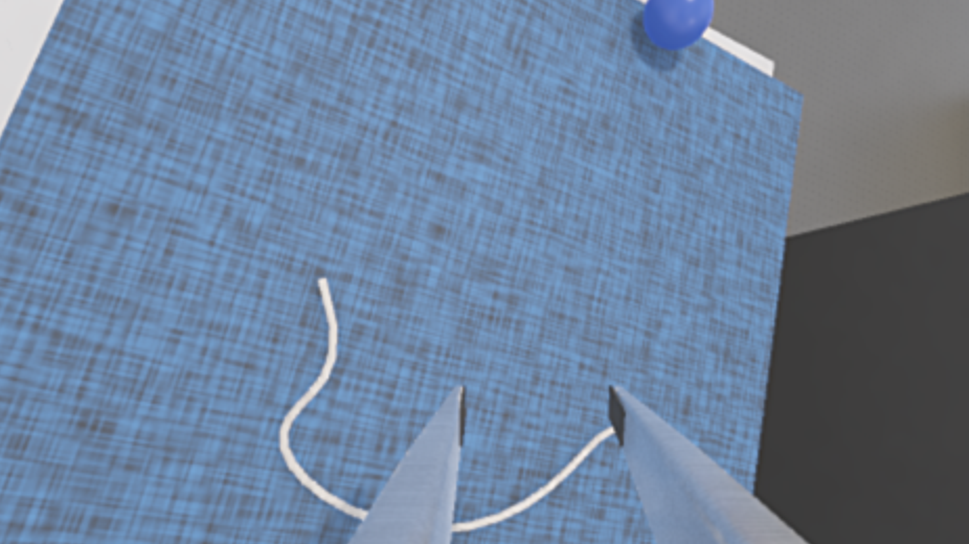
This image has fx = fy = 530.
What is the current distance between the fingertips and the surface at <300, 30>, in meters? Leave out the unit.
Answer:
0.229
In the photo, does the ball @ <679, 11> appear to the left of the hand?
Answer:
no
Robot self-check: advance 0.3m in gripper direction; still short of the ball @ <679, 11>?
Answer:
no
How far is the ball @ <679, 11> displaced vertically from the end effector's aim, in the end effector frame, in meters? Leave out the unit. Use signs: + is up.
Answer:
0.159
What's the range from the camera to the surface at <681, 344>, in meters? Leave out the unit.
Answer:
0.339
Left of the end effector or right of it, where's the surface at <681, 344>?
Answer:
right
